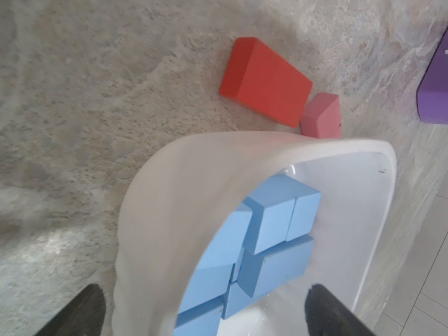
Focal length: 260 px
How far is the red brick at [265, 85] laterally from where the fingertips are in centimetres?
My estimate is 3.1 cm right.
Tell me whether the red brick at [265, 85] is above or below the gripper axis in the wrist view, and how far. In centimetres, please.
Go 5.5 cm up.
Can you tell how far the red brick at [265, 85] is from the camera in centimetres?
Estimated at 13.3 cm.
